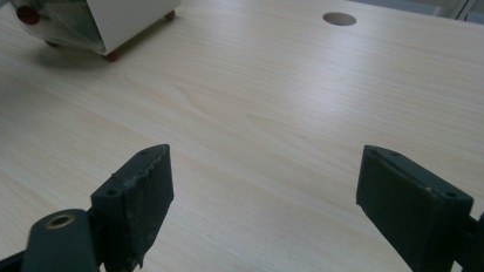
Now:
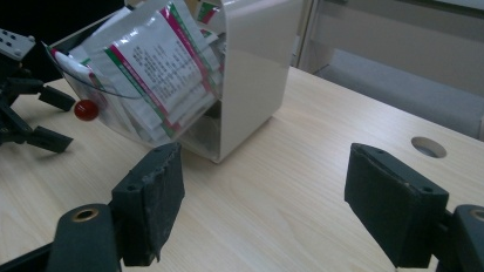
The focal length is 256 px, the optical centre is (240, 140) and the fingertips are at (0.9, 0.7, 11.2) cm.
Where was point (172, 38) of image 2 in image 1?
out of view
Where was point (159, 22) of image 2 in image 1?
out of view
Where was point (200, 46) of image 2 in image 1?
out of view
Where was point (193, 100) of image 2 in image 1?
out of view
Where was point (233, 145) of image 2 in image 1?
[125, 38]
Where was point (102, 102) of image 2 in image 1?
out of view
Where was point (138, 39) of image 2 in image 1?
out of view
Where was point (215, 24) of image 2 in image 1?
out of view
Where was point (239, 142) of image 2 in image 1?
[133, 35]
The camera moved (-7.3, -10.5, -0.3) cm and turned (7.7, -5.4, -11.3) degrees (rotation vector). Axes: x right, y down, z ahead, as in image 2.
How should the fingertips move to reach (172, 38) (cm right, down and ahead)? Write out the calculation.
In image 1: out of view, so can't triangulate
Depth by eye ≈ 17.9 cm
Right of the camera = (x - centre x) × depth / focal length = (172 - 240) × 17.9 / 256 = -4.8 cm
Down from the camera = (y - centre y) × depth / focal length = (38 - 140) × 17.9 / 256 = -7.1 cm
From the fingertips = (right, down, depth) - fingertips = (-4.8, -7.1, 17.9) - (0.9, 0.7, 11.2) = (-5.7, -7.8, 6.7) cm
Between the fingers? no
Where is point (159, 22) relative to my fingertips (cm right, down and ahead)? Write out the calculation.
In image 1: out of view, so can't triangulate
Depth by eye ≈ 17.5 cm
Right of the camera = (x - centre x) × depth / focal length = (159 - 240) × 17.5 / 256 = -5.5 cm
Down from the camera = (y - centre y) × depth / focal length = (22 - 140) × 17.5 / 256 = -8.1 cm
From the fingertips = (right, down, depth) - fingertips = (-5.5, -8.1, 17.5) - (0.9, 0.7, 11.2) = (-6.4, -8.8, 6.3) cm
Between the fingers? no
